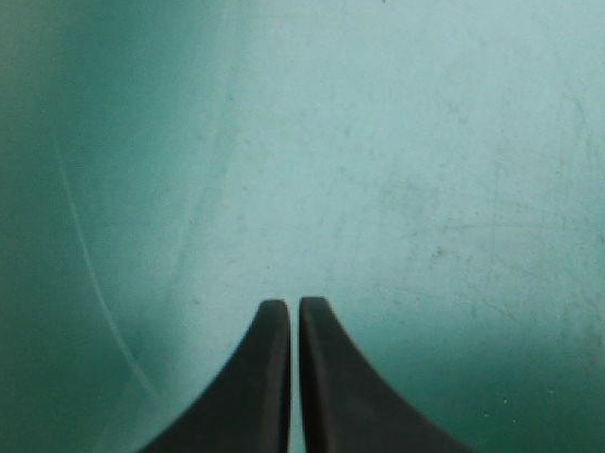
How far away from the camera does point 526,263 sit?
0.314 m

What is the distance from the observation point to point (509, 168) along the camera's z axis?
32.4 cm

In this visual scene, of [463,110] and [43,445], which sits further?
[463,110]

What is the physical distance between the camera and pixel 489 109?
327 mm

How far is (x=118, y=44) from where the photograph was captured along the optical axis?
25.1 cm

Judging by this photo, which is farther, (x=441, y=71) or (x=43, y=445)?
(x=441, y=71)

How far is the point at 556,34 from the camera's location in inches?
14.26

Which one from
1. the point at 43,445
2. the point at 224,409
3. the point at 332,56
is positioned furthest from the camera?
the point at 332,56

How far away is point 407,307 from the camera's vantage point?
28.0cm

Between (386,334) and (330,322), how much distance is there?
0.575ft

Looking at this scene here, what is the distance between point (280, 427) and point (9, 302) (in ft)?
0.581

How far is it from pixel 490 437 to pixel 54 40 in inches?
11.17

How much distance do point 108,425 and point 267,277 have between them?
8.9 cm

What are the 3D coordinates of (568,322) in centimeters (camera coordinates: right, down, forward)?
(15.1, 5.4, 31.7)

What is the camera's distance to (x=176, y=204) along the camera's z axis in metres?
0.247

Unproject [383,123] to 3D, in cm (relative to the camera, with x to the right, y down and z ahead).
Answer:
(4.5, -5.7, 29.7)

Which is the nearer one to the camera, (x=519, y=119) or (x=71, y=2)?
(x=71, y=2)

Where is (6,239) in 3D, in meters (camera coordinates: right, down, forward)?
(-0.120, 0.005, 0.219)

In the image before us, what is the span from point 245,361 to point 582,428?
0.281 meters

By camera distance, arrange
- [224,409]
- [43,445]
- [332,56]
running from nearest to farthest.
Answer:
[224,409] → [43,445] → [332,56]

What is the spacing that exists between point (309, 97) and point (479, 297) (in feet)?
0.463

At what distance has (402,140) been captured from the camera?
0.983ft

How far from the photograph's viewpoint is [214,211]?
0.828ft
